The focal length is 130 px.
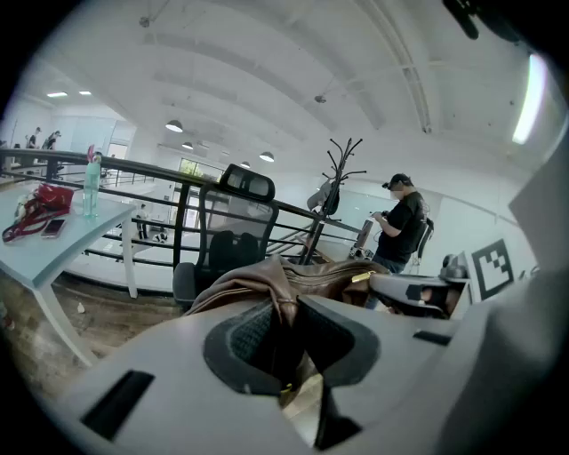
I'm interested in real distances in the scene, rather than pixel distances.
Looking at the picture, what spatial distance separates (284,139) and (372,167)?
9.564ft

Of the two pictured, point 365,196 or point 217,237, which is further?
point 365,196

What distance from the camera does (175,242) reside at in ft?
2.88

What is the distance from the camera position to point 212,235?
69.5 centimetres

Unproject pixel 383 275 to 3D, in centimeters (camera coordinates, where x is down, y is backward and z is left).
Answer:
(6.6, -15.4, -13.4)

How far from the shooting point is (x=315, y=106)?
8.488 feet

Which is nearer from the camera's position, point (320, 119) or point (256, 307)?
point (256, 307)

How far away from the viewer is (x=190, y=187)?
0.86 m

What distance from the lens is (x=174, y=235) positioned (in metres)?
0.86

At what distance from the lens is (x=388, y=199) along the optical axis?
293.4cm

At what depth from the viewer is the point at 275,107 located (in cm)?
293.0

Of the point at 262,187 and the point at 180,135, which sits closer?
the point at 262,187

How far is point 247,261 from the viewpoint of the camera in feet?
2.76

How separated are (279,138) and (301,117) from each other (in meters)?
1.10

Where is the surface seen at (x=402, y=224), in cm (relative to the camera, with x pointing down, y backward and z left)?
(-2.3, -87.3, -92.9)

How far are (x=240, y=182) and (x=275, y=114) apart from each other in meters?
3.78

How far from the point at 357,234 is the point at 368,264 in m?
2.75

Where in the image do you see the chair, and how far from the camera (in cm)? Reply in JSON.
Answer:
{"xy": [223, 240], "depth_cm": 73.5}
